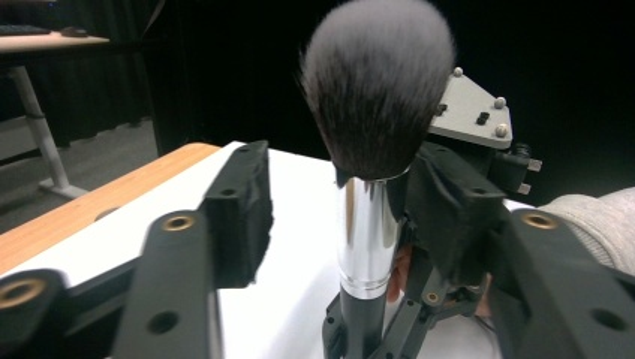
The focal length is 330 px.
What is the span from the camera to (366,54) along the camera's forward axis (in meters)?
0.073

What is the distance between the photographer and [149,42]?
1218mm

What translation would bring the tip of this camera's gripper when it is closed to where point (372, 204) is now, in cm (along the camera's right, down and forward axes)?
(0.6, 0.5, -1.7)

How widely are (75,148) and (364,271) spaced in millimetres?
2549

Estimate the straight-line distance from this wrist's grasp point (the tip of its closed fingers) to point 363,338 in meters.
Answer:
0.065

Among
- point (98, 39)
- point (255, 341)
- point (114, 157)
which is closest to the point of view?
point (255, 341)

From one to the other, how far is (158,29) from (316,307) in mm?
1332

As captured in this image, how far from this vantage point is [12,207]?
4.875 feet

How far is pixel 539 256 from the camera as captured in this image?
64 millimetres

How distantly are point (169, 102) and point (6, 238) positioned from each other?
113.2 centimetres

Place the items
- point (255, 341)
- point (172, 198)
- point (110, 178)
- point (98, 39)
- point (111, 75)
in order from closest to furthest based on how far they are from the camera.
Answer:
point (255, 341)
point (172, 198)
point (98, 39)
point (110, 178)
point (111, 75)

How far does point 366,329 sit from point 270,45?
117.3cm

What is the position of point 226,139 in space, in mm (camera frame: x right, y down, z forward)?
(-409, -180, 1463)

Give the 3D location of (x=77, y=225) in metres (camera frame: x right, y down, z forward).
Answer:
(-0.297, 0.056, 0.398)

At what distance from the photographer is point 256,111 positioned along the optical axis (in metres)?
1.315

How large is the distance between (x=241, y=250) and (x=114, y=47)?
4.479ft

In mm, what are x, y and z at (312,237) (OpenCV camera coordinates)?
(-6, 67, 379)

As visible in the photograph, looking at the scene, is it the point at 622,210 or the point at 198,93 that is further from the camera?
the point at 198,93

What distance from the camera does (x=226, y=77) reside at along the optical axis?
1.307m

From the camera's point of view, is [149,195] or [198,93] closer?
[149,195]

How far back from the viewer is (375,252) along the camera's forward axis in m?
0.103

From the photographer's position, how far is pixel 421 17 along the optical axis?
2.90 inches

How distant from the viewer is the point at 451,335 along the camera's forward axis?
272 millimetres

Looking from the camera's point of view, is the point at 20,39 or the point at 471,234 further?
the point at 20,39

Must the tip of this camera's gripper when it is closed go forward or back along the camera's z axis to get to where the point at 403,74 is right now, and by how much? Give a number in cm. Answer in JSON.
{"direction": "back", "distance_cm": 3.9}

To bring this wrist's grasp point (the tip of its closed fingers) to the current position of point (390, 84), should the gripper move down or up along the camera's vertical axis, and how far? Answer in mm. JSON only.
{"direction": "up", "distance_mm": 24}

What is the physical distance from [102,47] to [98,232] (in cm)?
103.8
